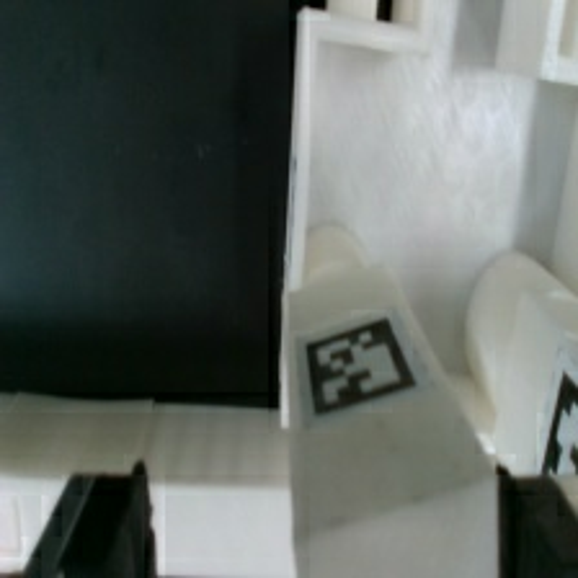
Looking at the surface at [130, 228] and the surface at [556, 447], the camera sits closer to the surface at [556, 447].
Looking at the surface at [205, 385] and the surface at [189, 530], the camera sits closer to the surface at [189, 530].
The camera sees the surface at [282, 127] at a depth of 14.0 cm.
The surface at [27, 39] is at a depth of 13.1 cm.
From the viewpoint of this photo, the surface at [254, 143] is 14.0 cm away.
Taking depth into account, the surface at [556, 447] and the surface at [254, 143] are 10.2 cm apart.
